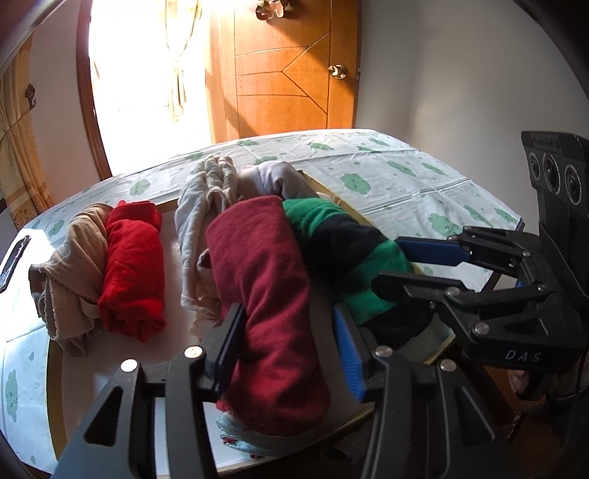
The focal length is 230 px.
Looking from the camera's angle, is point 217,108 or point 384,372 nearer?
point 384,372

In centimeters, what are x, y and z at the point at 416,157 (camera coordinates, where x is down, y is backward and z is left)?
(-22.2, -44.0, -30.1)

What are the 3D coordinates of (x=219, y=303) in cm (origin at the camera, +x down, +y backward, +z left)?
(3.4, -14.2, 4.6)

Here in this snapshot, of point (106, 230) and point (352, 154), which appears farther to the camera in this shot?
point (352, 154)

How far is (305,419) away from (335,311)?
0.055m

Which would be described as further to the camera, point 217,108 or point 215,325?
point 217,108

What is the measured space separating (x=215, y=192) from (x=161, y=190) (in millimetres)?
207

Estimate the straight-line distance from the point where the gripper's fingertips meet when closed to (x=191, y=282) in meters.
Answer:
0.066

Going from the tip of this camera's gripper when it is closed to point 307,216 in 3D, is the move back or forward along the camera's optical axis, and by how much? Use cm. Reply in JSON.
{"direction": "forward", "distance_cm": 2.8}

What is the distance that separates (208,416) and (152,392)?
6.0 centimetres

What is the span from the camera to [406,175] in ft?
1.145

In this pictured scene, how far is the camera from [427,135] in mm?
626

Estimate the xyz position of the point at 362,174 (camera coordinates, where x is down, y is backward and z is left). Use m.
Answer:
(-0.126, -0.340, -0.119)

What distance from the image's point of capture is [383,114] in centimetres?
69.6

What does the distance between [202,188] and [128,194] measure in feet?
0.790

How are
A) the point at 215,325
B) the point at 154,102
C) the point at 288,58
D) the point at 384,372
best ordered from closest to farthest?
the point at 384,372
the point at 215,325
the point at 288,58
the point at 154,102

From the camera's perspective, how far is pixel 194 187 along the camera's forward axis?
0.563ft

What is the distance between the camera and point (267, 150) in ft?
1.381

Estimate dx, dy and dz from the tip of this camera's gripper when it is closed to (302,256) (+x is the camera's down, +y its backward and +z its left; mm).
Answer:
(-32, -26, -10)

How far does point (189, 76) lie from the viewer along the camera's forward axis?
1.737 m

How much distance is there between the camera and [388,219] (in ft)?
0.805

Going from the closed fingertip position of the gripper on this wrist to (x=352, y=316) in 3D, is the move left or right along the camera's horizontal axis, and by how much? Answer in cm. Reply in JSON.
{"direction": "right", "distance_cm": 3.9}

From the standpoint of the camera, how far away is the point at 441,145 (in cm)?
60.6

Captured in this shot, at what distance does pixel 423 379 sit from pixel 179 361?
0.088 meters

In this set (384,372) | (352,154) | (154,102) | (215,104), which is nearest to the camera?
(384,372)

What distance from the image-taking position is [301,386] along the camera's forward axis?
2.99 inches

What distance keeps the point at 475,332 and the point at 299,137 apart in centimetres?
53.5
